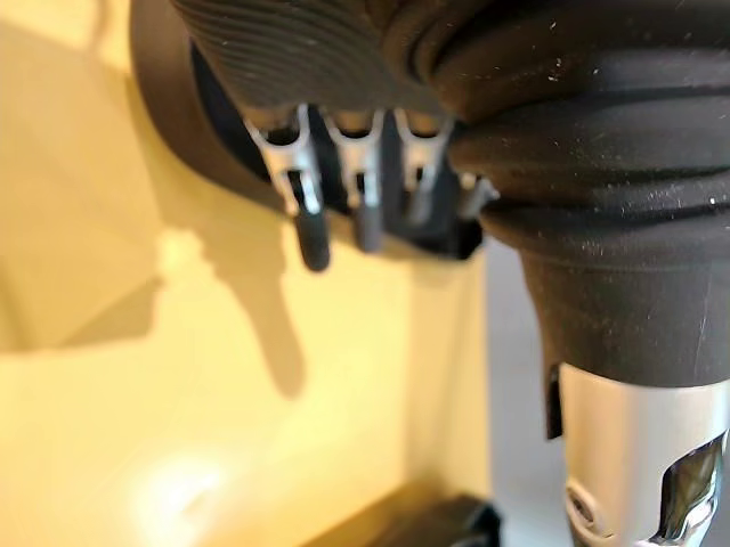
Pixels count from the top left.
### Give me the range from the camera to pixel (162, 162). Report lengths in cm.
12.8 centimetres

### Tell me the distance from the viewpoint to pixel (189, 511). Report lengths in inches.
5.2 inches

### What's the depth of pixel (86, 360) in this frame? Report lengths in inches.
4.3 inches

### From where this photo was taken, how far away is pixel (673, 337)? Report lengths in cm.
4.8 centimetres

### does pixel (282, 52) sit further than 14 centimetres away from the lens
No

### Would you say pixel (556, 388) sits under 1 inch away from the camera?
No

